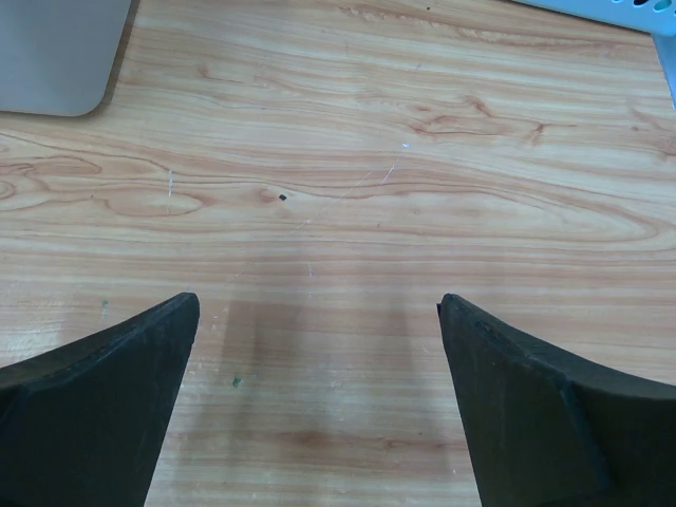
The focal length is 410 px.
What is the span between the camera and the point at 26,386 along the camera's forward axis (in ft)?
0.224

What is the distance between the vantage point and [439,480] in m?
0.173

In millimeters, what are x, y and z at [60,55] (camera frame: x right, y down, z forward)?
(-140, -99, 207)

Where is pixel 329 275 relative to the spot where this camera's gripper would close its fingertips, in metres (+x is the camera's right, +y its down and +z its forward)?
(0.004, -0.008, 0.048)

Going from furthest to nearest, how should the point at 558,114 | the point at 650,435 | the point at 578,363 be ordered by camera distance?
the point at 558,114
the point at 578,363
the point at 650,435

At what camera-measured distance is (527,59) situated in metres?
0.266

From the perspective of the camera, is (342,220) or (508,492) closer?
(508,492)

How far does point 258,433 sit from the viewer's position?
16.9 centimetres

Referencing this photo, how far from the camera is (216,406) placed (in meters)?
0.170

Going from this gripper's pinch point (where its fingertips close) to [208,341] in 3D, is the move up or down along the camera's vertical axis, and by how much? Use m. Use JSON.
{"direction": "down", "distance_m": 0.020}

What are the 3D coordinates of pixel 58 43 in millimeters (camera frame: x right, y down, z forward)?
(-143, -107, 210)

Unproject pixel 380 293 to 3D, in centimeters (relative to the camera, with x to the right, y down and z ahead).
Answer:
(2.2, 2.0, 19.7)

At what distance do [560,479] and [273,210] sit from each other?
0.161m

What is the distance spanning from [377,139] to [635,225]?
0.512ft

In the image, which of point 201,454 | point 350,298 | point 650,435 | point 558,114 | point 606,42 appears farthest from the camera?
point 606,42

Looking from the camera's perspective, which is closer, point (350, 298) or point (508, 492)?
point (508, 492)

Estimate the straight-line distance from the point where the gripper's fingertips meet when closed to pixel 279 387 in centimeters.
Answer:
5.1

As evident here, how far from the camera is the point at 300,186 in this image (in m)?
0.211

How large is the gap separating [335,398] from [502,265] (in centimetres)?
10.9

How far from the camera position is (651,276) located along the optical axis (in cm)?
22.3

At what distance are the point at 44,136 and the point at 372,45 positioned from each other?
0.610 ft

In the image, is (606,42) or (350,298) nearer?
(350,298)

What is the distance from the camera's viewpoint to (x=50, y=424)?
0.240 feet

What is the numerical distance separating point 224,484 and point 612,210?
0.245m

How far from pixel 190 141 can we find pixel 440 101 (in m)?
0.145

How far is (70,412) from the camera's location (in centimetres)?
7.9

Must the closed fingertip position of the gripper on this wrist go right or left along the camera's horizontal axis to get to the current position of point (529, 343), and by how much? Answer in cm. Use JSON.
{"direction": "right", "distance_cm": 5.2}
